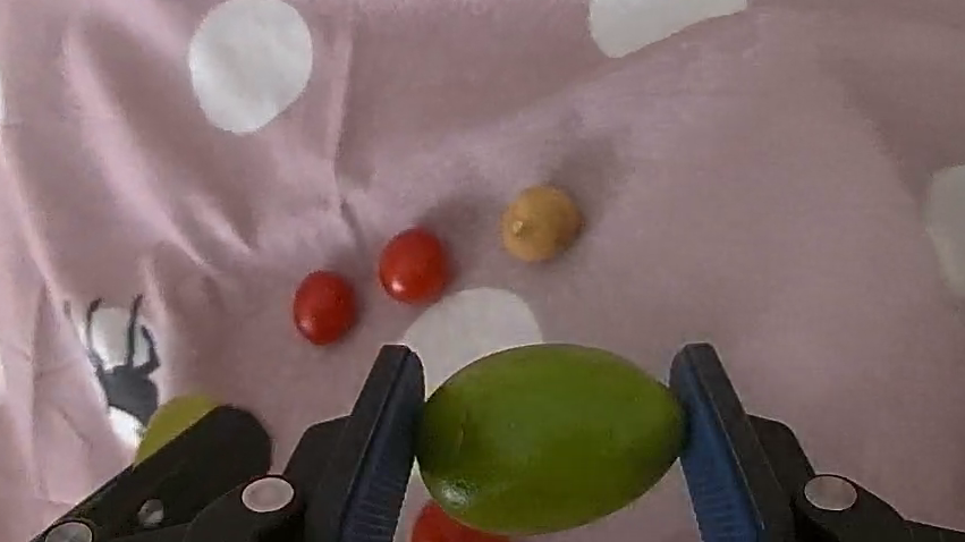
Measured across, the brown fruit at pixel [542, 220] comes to 1 inch.
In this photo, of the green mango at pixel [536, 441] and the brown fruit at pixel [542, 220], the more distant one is the brown fruit.
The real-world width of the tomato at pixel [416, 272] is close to 1 inch.
